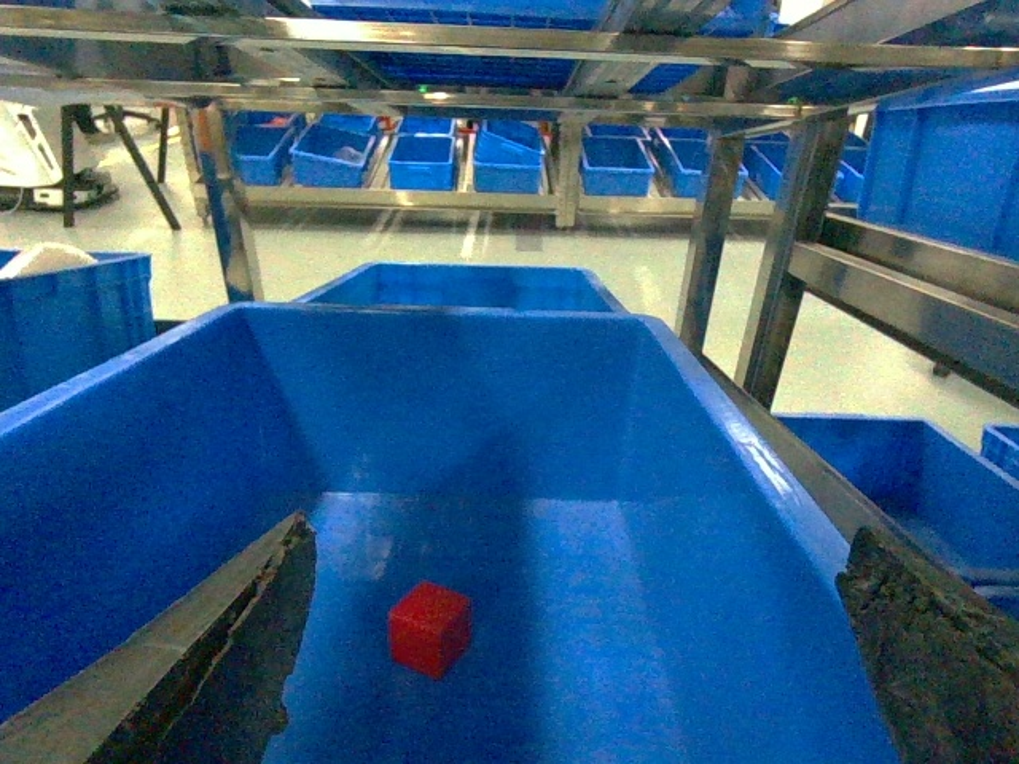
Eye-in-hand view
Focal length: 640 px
What depth would a depth sensor at the camera report for the red magnetic block? Tell me briefly.
Answer:
Measured from the camera, the red magnetic block is 36.3 cm away.
The red magnetic block: how wide? Tell me briefly.
Answer:
The estimated width of the red magnetic block is 5.2 cm.
